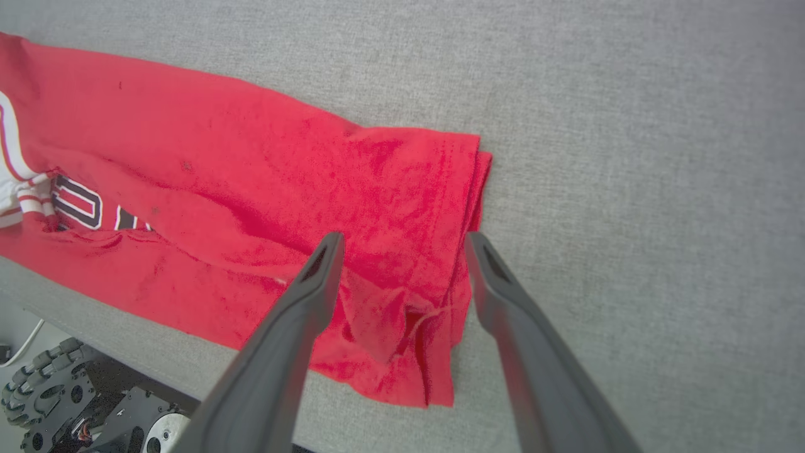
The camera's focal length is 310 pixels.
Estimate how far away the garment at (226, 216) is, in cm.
17.5
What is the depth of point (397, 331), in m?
0.141
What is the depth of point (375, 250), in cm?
15.2
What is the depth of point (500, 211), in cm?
14.8
